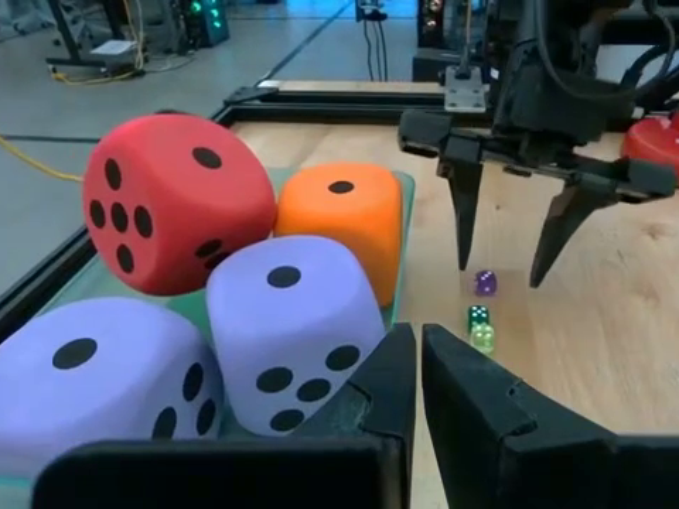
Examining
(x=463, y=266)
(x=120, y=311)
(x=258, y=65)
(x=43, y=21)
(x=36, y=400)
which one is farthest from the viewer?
(x=43, y=21)

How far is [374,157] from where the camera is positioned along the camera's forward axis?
510mm

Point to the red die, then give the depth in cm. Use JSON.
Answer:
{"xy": [176, 197], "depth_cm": 23.6}

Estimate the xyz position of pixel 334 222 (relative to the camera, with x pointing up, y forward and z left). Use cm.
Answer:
(1.9, 27.2, 0.2)

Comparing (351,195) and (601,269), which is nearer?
(351,195)

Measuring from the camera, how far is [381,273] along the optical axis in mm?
283

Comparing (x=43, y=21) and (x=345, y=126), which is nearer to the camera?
(x=345, y=126)

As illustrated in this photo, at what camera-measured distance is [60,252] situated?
382mm

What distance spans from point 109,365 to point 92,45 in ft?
14.784

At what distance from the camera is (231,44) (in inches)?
171.02

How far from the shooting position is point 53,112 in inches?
125.00

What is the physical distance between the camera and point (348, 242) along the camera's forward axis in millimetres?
272

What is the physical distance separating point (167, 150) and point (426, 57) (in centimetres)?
332.3

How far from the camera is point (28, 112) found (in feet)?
10.505

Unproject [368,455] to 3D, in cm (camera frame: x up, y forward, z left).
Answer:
(-1.5, 3.5, -0.2)

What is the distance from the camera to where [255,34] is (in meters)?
4.596

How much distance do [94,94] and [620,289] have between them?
3862 millimetres

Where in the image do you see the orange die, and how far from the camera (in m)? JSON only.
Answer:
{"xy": [341, 212], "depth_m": 0.275}

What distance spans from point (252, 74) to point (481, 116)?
3.323 metres
